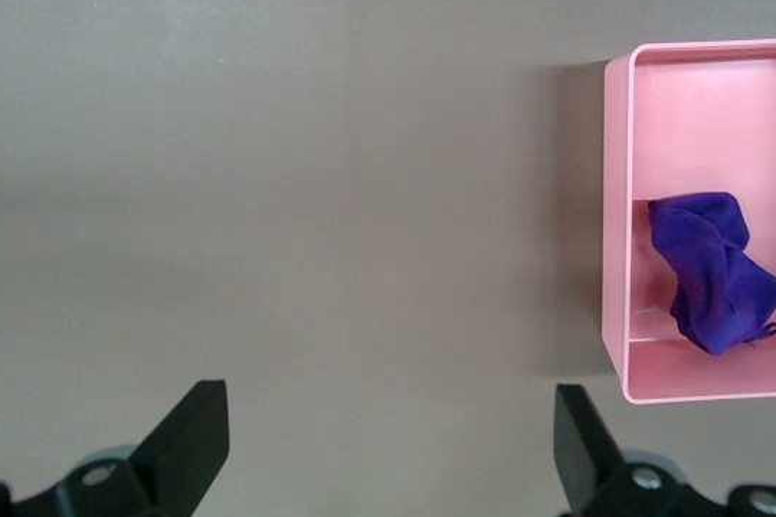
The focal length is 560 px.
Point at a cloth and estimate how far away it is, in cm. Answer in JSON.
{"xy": [711, 270], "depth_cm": 54.0}
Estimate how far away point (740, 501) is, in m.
0.10
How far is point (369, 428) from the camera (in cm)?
62.8
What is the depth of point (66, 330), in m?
0.60
